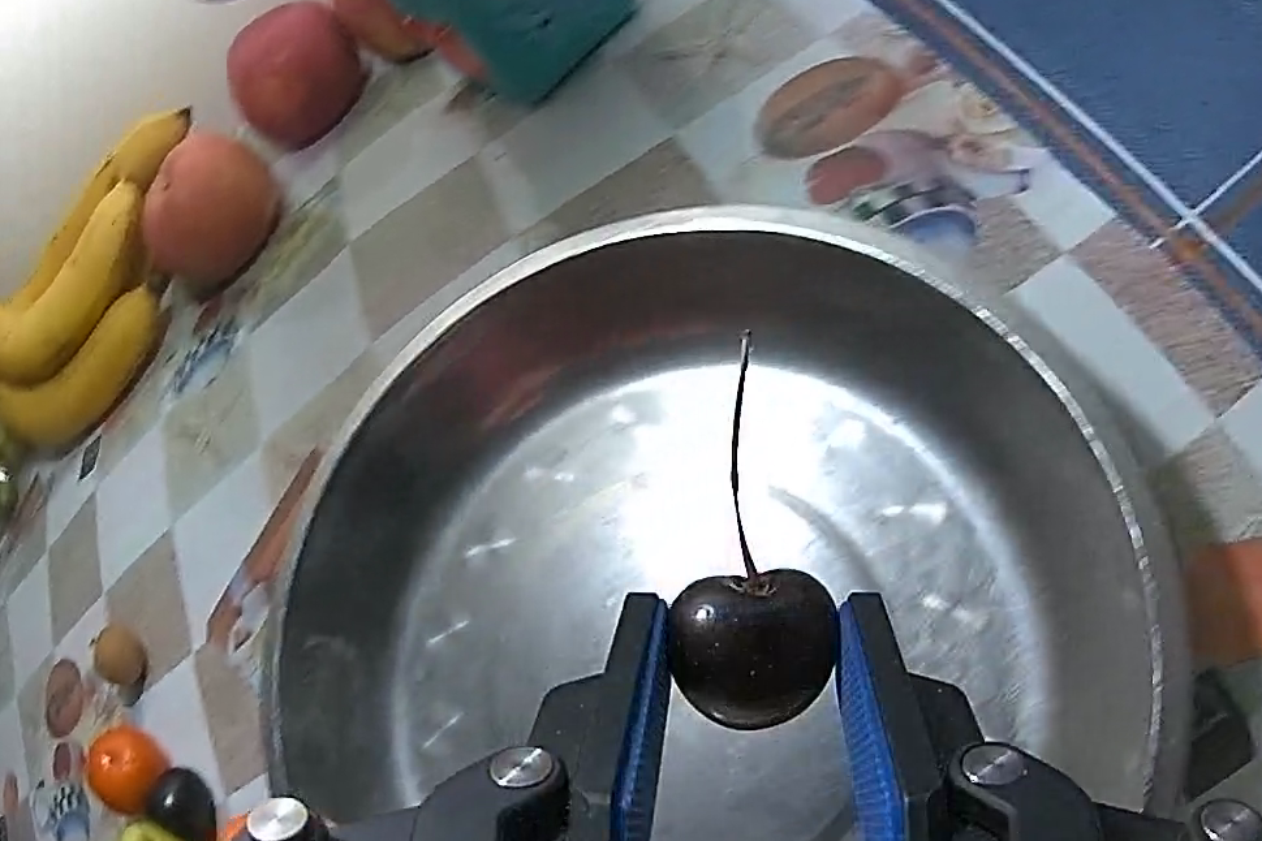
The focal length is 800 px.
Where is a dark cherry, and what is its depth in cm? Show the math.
Position in the image: (752, 651)
Edge pixels: (693, 707), (812, 576)
Apparent size = sqrt((812 - 693)^2 + (707 - 576)^2) = 177 px
Actual size ≈ 2.8 cm
Distance from the camera = focal length * actual size / apparent size = 800 * 2.8 / 177 = 12.7 cm
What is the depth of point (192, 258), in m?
0.306
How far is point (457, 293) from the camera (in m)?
0.267
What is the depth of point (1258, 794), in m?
0.136
